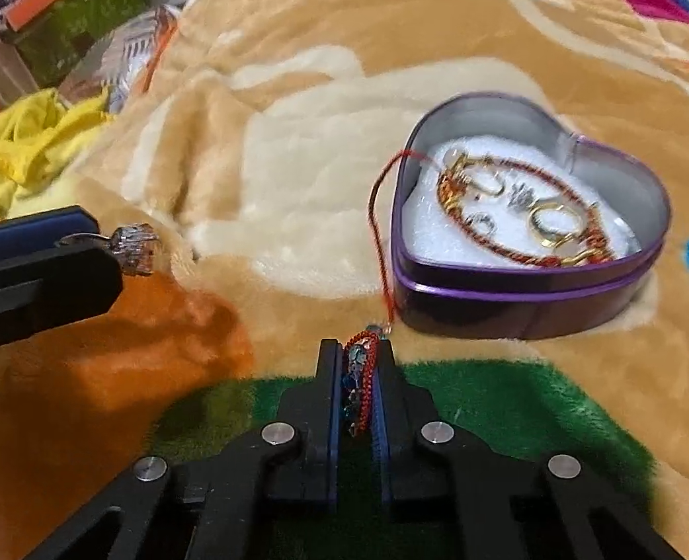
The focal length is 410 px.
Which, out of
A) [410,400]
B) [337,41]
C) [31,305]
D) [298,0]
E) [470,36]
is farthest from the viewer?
[298,0]

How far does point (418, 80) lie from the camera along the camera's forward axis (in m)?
0.201

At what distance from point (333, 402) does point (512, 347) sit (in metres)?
0.060

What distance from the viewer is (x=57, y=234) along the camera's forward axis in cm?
9.5

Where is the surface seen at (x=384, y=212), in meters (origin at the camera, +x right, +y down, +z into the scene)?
(0.016, -0.027, 0.164)

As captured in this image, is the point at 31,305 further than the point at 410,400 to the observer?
No

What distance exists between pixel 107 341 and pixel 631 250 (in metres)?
0.184

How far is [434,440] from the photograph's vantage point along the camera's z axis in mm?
78

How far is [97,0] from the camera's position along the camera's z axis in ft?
3.533

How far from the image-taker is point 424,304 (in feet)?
0.388

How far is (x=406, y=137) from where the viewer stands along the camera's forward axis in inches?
7.41

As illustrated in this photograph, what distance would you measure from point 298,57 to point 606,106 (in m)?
0.189

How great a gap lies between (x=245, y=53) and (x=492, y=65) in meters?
0.175

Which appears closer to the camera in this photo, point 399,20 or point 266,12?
point 399,20

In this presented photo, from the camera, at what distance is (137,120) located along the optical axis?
0.841ft

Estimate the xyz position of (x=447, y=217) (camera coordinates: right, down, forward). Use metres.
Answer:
(0.034, -0.020, 0.130)

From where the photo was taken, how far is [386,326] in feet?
0.442
